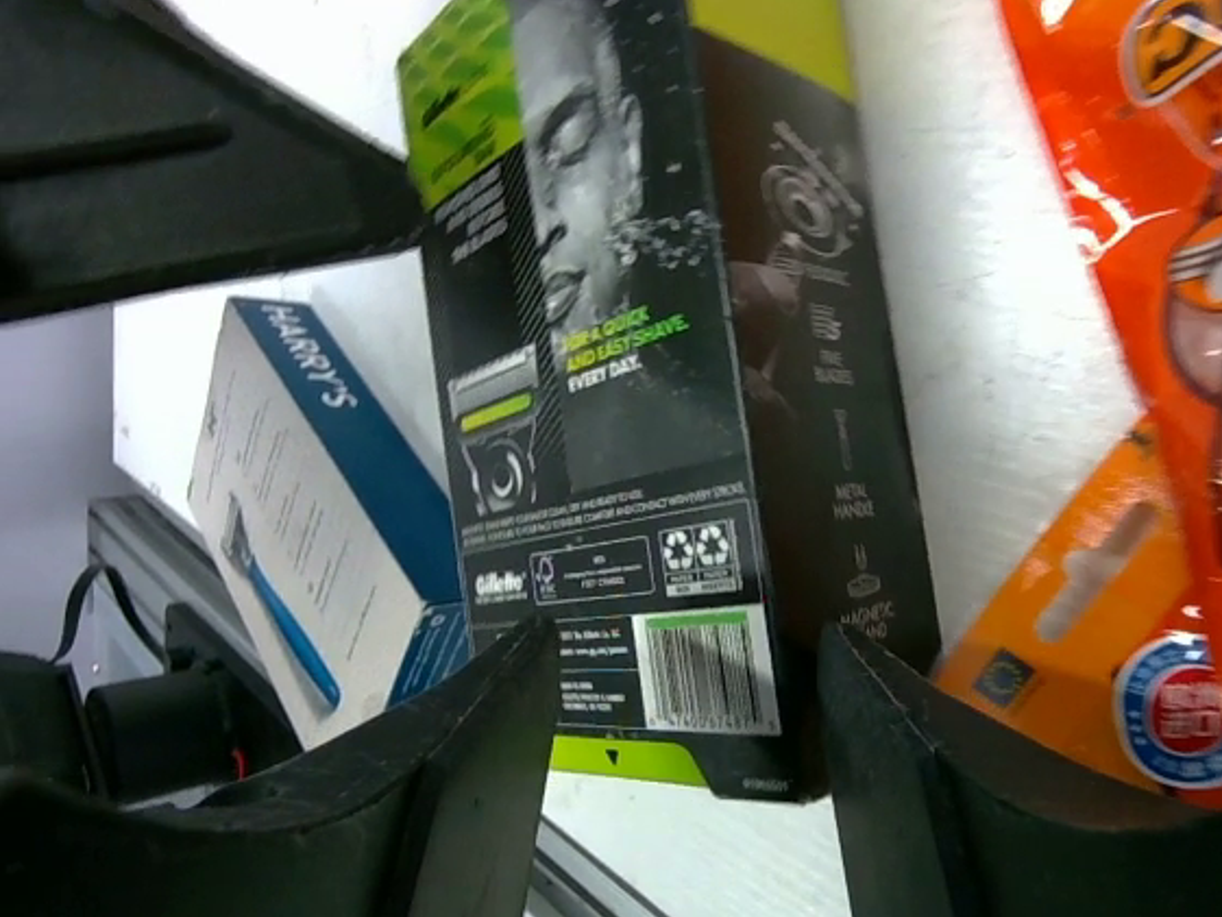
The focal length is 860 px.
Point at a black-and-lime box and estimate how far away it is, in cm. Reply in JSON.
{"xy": [676, 421], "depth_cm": 15.5}
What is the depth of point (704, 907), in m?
0.235
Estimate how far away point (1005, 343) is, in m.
0.169
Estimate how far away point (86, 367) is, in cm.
61.4
